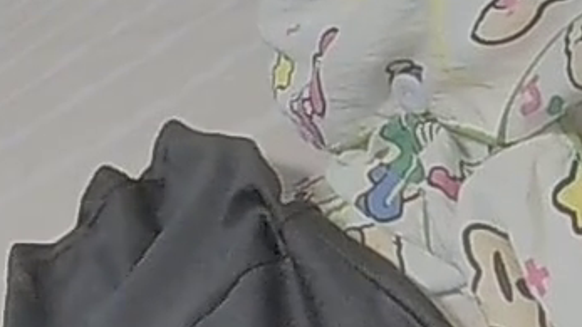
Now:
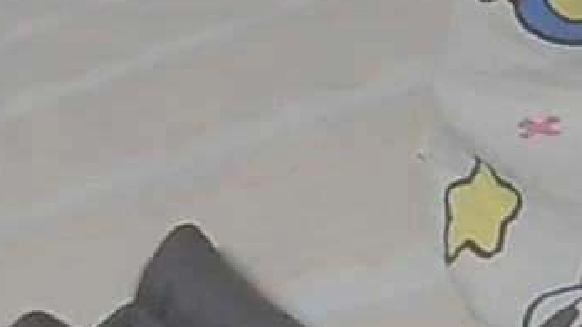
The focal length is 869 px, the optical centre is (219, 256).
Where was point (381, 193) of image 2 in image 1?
[264, 87]
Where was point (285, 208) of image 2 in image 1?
[221, 106]
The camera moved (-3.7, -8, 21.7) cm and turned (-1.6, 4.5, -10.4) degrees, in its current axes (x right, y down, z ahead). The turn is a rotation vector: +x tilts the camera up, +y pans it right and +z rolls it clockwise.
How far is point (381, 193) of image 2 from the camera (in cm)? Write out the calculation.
Match in image 1: (264, 87)
Lens distortion: small
Corrected for the turn = (264, 87) rotated by (1.6, -4.5, 10.4) degrees = (228, 67)
Parallax in x = 228 - 381 = -153 px
Pixels from centre = 228 - 219 = 9 px
Depth = (focal length * move right - pixels from centre * move ahead) / parallax = (869 * (-3.7) - 9 * 21.7) / (-153) = (-3215.3 - 195.3) / (-153) = -3410.6 / (-153) = 22.3 cm
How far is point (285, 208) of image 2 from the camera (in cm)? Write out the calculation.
Match in image 1: (221, 106)
Lens distortion: small
Corrected for the turn = (221, 106) rotated by (1.6, -4.5, 10.4) degrees = (182, 77)
Parallax in y = 77 - 208 = -131 px
Pixels from centre = 77 - 256 = -179 px
Depth = (focal length * move down - pixels from centre * move ahead) / parallax = (869 * (-8) - (-179) * 21.7) / (-131) = (-6952 - (-3884.3)) / (-131) = -3067.7 / (-131) = 23.4 cm
